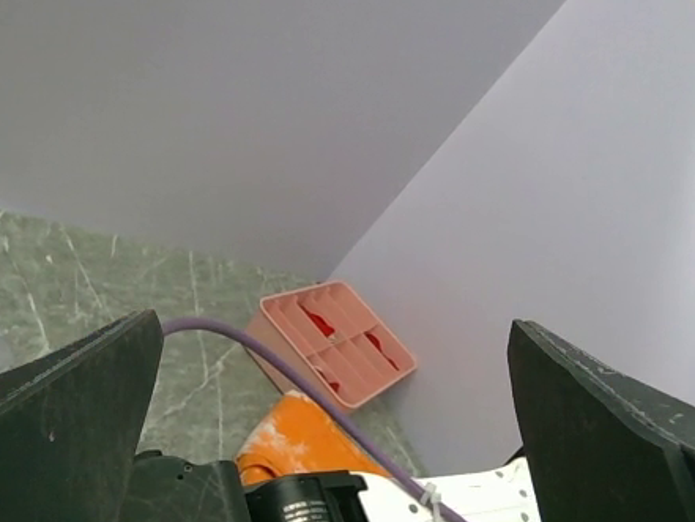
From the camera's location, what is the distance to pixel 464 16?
105.3cm

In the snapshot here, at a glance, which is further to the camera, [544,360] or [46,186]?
[46,186]

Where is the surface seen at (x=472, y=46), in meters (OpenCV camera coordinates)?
(0.227, -0.389, 1.112)

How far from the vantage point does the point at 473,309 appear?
1156 millimetres

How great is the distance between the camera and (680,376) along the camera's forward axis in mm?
919

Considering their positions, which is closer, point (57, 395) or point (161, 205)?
point (57, 395)

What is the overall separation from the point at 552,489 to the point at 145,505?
0.224 m

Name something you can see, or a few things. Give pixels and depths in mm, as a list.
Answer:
- pink divided tray (338,339): 1125 mm

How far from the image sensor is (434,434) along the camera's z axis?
1.157 m

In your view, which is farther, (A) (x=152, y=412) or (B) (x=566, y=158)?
(B) (x=566, y=158)

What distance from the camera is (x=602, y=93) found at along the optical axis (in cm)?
106.3

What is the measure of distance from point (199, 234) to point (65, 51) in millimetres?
412

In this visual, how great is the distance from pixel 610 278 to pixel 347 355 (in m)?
0.471

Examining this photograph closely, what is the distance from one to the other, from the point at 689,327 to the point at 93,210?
3.120 ft

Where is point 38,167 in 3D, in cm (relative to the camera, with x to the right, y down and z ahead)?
(-45.5, -13.7, 91.2)

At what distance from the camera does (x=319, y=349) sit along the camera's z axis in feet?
3.494

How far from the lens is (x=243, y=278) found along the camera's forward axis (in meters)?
1.201

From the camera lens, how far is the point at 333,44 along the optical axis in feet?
3.231
